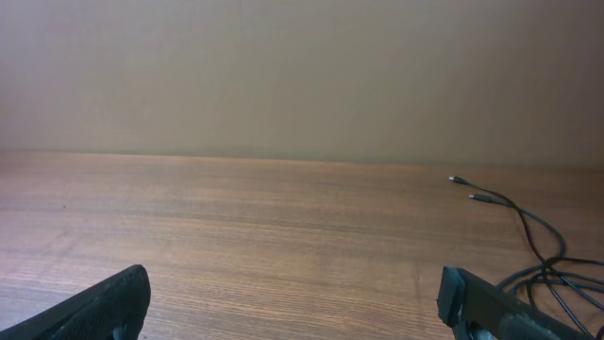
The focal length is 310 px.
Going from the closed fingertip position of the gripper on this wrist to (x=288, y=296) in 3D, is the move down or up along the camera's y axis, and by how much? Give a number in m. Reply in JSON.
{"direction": "down", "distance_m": 0.099}

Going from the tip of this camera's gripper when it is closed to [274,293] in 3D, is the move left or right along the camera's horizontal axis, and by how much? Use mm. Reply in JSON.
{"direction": "left", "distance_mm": 27}

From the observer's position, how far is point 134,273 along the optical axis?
0.09 m

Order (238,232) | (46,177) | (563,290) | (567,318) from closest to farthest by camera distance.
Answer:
(567,318)
(563,290)
(238,232)
(46,177)

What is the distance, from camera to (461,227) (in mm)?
421

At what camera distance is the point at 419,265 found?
0.36 m

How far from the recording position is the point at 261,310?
308 millimetres

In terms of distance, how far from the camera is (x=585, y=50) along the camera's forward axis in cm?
49.2

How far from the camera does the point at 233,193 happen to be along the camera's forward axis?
1.738 feet

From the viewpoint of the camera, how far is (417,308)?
305mm

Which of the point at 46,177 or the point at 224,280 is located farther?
the point at 46,177

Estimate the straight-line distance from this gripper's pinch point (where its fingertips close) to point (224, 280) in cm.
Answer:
28.1

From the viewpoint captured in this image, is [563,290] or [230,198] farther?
[230,198]

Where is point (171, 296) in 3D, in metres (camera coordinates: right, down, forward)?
(-0.138, 0.137, 0.328)

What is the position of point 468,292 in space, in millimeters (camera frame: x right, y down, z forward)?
(46, 33, 82)

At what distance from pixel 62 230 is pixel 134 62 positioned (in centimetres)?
35.8

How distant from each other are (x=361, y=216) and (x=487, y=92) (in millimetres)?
333

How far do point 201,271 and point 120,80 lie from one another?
497mm

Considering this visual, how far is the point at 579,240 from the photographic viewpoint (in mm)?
389

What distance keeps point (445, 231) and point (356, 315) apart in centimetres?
19.3

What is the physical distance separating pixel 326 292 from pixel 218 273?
127mm

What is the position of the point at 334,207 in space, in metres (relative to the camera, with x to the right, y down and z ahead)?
(0.055, 0.059, 0.479)

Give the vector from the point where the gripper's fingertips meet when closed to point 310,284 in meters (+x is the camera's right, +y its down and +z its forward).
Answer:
(0.013, 0.093, 0.242)

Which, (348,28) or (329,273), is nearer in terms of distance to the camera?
(329,273)

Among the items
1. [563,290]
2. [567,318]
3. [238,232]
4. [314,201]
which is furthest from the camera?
[314,201]

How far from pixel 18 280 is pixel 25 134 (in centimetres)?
56.3

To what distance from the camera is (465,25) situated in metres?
0.51
